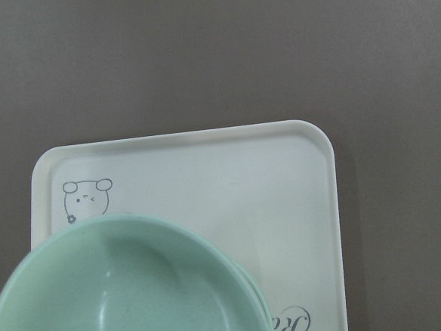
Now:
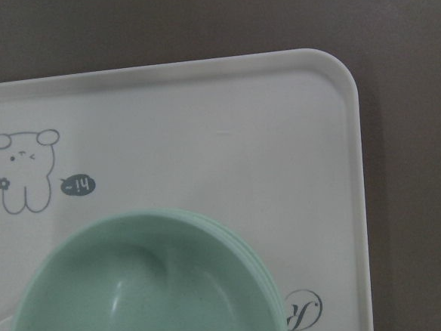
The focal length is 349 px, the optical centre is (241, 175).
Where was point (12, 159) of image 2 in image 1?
[78, 200]
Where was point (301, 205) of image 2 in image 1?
[293, 240]
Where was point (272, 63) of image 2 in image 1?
[270, 129]
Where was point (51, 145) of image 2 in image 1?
[106, 190]
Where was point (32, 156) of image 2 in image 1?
[92, 199]
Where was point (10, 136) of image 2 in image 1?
[76, 183]
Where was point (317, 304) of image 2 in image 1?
[306, 318]
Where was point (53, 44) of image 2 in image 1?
[108, 115]
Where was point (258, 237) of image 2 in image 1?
[260, 264]
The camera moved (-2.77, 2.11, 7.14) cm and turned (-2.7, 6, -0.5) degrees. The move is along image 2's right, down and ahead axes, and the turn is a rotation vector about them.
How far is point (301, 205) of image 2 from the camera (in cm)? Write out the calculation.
Match in image 1: (293, 240)
Lens distortion: small
With the camera's turn undone = (293, 240) rotated by (2.7, -6, 0.5) degrees = (255, 223)
Disparity in x = 255 - 301 = -46 px
Pixels from centre = 255 - 241 = 14 px
Depth = (focal length * move right - pixels from centre * move ahead) / disparity = (349 * (-2.77) - 14 * 7.14) / (-46) = (-966.73 - 99.96) / (-46) = -1066.69 / (-46) = 23.2 cm
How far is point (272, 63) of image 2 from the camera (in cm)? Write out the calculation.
Match in image 1: (270, 129)
Lens distortion: small
With the camera's turn undone = (270, 129) rotated by (2.7, -6, 0.5) degrees = (234, 112)
Disparity in y = 112 - 63 = 49 px
Pixels from centre = 112 - 175 = -63 px
Depth = (focal length * move down - pixels from centre * move ahead) / disparity = (349 * 2.11 - (-63) * 7.14) / 49 = (736.39 - (-449.82)) / 49 = 1186.21 / 49 = 24.2 cm
